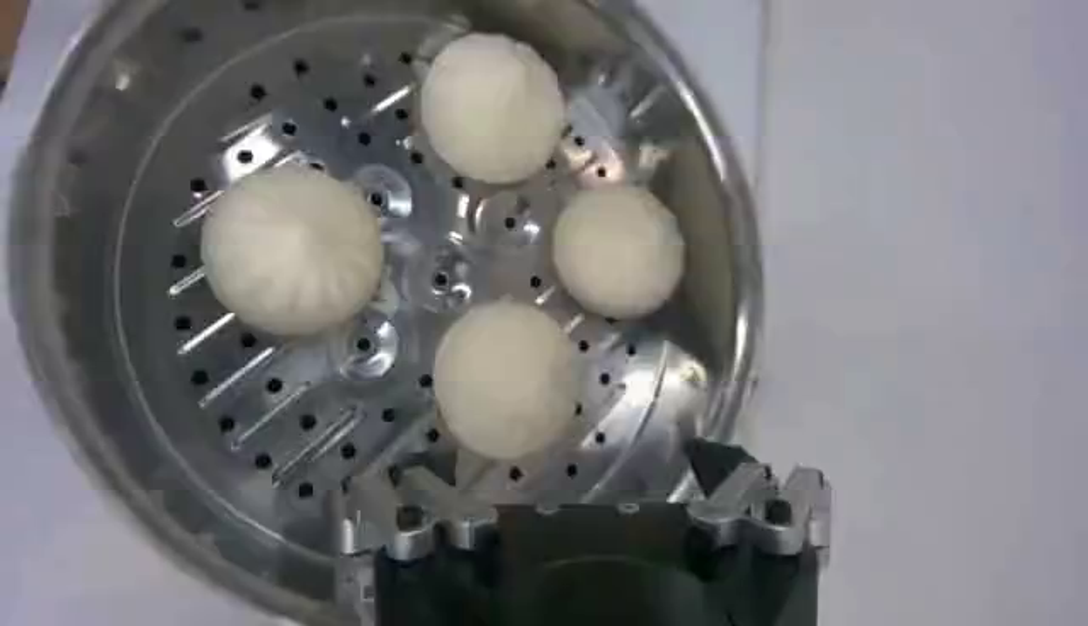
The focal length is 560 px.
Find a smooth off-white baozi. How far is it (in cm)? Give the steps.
Position in the image: (293, 256)
Edge pixels: (207, 271), (379, 231)
Span in pixels = sqrt((379 - 207)**2 + (271 - 231)**2) = 177 px
Real span ~ 6.9 cm
Distance = focal length * real span / span in pixels = 560 * 6.9 / 177 = 21.8 cm
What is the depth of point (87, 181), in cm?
21.2
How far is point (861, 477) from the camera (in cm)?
39.0
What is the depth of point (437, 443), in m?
0.278
